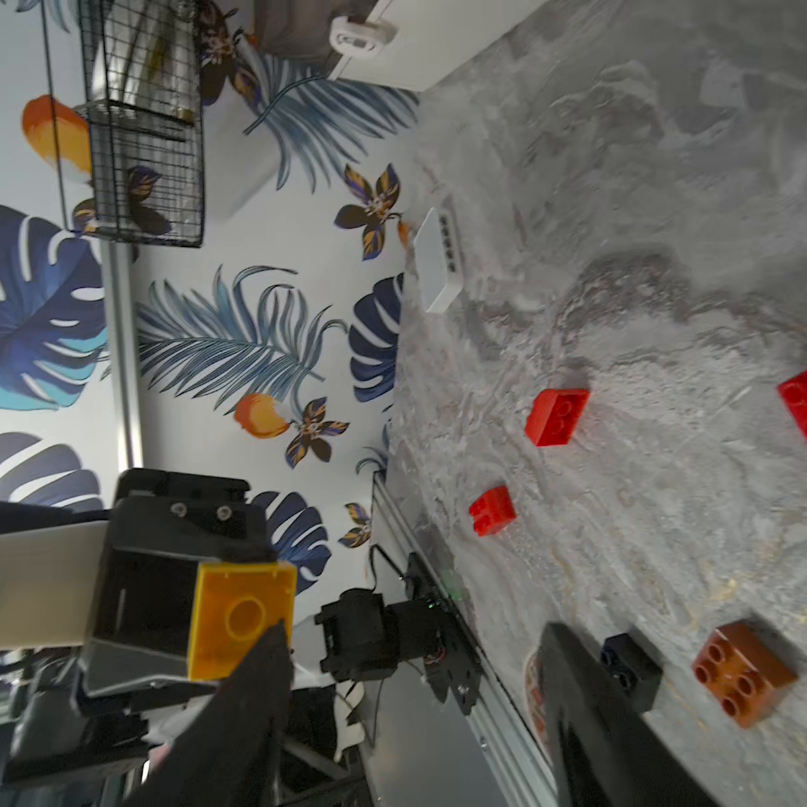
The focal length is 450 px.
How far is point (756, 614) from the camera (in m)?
0.234
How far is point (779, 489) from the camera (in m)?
0.224
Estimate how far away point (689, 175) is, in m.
0.265
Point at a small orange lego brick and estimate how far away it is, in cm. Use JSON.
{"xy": [741, 670], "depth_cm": 22.3}
